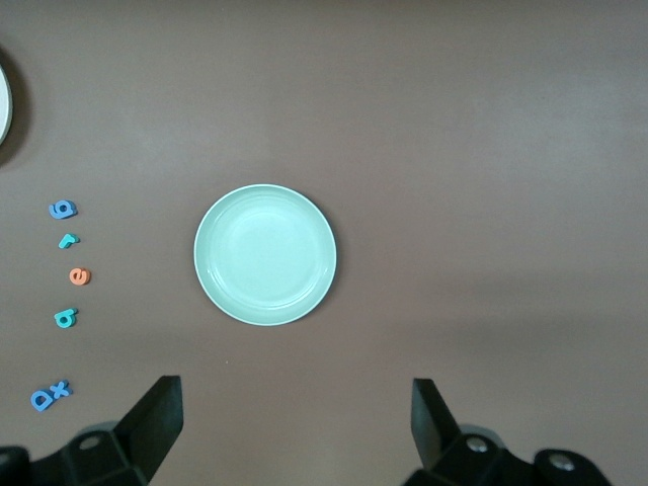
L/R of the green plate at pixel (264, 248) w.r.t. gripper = left
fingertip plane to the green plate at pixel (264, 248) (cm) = 40.5
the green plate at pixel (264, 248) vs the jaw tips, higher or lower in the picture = higher
